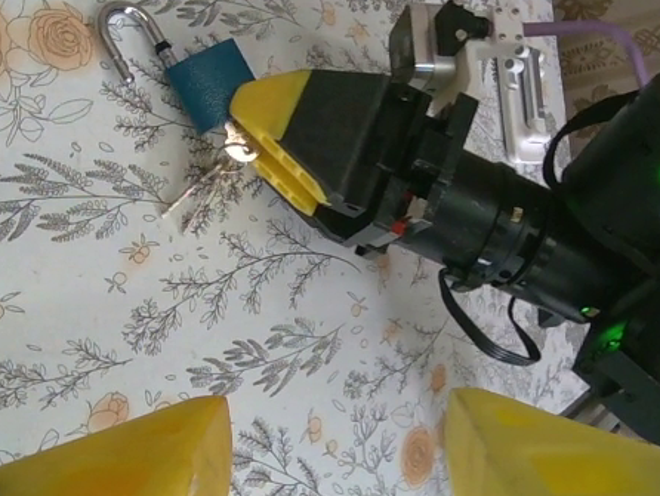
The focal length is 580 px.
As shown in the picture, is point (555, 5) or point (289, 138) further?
point (555, 5)

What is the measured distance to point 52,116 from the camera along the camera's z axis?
0.769 ft

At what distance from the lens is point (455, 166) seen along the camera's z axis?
236 mm

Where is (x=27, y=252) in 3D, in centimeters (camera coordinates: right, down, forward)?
(-12.0, 0.2, 22.7)

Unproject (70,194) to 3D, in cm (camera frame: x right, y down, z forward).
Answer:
(-10.9, -2.2, 23.9)

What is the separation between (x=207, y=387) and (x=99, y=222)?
3.77 inches

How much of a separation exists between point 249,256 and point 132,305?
7.0cm

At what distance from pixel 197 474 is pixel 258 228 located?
240 mm

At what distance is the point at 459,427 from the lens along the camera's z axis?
8.7cm

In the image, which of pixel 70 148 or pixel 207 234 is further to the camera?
pixel 207 234

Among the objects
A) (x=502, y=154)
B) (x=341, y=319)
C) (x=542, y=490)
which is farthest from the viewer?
(x=502, y=154)

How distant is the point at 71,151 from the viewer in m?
0.24

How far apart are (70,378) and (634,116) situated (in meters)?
0.25

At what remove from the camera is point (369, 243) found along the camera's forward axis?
0.28m

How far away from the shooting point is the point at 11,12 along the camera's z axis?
22.3 centimetres

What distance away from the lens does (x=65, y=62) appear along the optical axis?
0.784 ft

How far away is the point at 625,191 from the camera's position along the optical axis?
0.23 m

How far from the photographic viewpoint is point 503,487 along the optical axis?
66 millimetres

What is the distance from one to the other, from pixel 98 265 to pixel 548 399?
1.531 ft

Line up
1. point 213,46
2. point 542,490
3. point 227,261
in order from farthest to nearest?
point 227,261 > point 213,46 > point 542,490

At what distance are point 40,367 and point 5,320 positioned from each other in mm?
24

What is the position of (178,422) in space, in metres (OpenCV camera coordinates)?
(-0.021, 0.025, 0.083)
